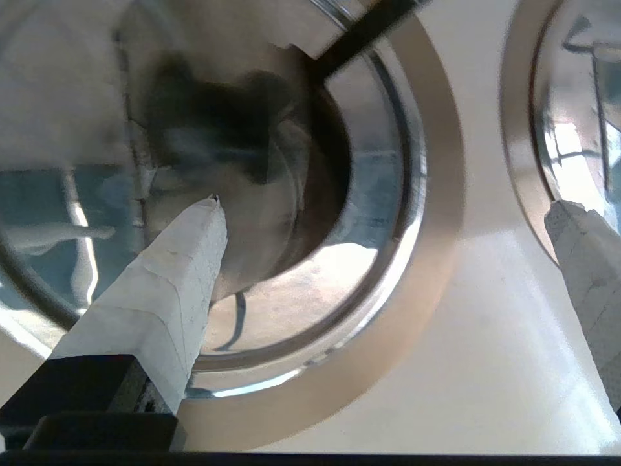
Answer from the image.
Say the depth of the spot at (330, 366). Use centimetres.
24.9

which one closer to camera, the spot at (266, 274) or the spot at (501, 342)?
spot at (266, 274)

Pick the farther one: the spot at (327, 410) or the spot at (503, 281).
spot at (503, 281)

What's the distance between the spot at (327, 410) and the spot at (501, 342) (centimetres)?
14.0

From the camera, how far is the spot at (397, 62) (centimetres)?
27.8

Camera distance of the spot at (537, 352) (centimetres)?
30.7

